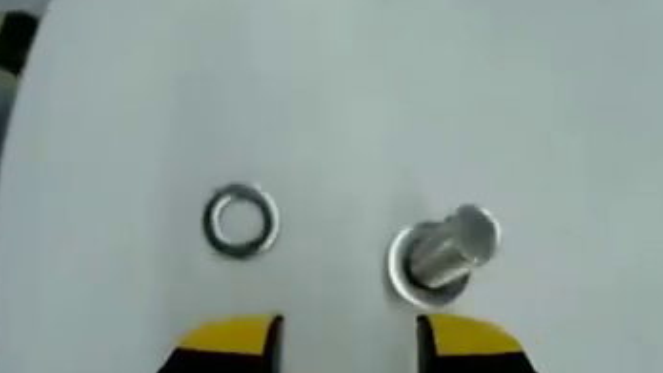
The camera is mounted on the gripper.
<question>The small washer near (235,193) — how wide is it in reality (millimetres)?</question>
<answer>36 millimetres</answer>
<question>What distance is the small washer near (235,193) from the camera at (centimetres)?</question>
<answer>18.6 centimetres</answer>
